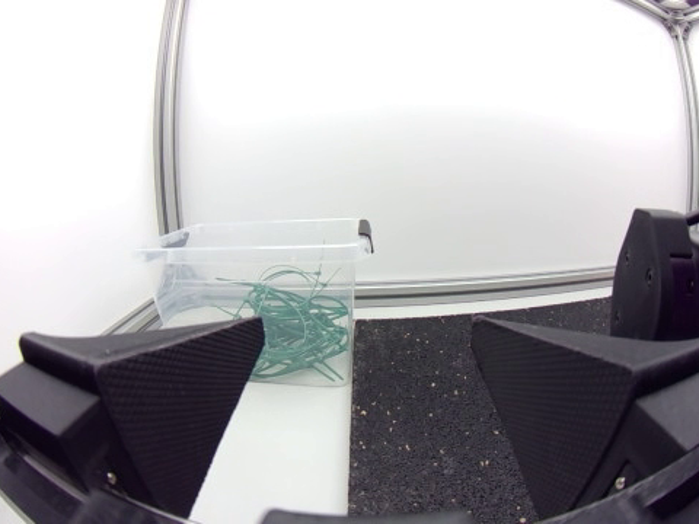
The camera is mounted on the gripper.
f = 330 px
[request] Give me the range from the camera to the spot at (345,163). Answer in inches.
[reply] 23.0 inches
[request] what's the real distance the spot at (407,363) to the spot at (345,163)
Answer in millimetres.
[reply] 369 millimetres
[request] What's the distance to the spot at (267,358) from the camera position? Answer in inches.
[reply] 14.5 inches
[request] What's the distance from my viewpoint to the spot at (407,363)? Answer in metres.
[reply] 0.397 metres
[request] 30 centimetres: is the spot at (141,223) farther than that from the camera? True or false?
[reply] true
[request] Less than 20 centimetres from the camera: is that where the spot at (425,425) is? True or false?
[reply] false
